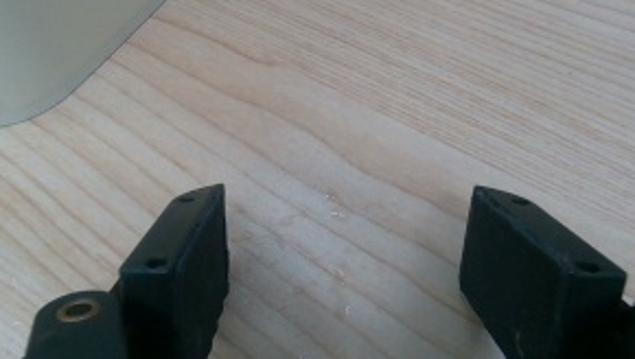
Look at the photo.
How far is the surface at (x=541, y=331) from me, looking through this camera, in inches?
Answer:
Approx. 2.8 inches
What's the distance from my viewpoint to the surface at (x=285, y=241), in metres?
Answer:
Approx. 0.113 metres
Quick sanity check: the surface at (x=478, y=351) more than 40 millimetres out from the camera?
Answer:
Yep
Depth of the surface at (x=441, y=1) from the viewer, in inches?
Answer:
Approx. 6.3 inches
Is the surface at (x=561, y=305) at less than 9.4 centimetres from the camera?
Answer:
Yep
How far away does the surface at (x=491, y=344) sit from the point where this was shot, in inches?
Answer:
Approx. 4.0 inches
